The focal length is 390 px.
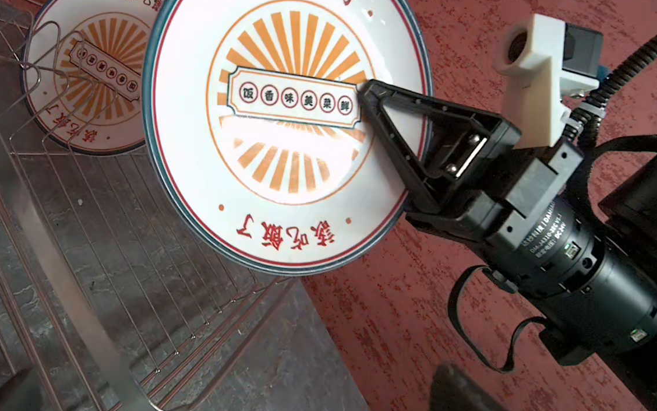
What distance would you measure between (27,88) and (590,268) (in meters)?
0.45

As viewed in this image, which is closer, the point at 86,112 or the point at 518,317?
the point at 86,112

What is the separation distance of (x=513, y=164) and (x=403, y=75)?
0.257 feet

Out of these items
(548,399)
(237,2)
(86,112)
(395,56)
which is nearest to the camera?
(237,2)

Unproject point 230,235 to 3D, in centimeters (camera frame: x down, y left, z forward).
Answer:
(1.5, 5.4, 21.0)

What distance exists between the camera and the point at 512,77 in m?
0.29

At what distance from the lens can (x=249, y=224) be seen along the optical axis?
0.722 feet

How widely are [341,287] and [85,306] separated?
2.173 feet

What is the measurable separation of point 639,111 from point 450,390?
76.1 cm

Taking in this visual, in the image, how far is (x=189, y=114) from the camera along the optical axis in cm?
19.2

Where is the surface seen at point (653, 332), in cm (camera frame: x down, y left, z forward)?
(6.3, -17.4, 27.6)

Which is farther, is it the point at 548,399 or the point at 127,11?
the point at 548,399

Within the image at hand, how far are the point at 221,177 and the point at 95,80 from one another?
0.747 feet

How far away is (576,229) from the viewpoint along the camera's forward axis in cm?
26.6

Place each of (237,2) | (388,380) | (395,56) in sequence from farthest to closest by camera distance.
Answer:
1. (388,380)
2. (395,56)
3. (237,2)

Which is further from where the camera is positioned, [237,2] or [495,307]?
[495,307]

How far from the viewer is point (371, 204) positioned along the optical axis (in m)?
0.26

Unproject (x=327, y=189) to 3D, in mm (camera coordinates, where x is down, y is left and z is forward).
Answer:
(-10, 3, 250)

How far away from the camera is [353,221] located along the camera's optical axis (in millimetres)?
254

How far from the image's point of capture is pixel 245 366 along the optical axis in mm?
447

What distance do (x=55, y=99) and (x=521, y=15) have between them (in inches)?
30.05

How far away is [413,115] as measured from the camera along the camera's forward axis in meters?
0.27

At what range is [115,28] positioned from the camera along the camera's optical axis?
1.127ft
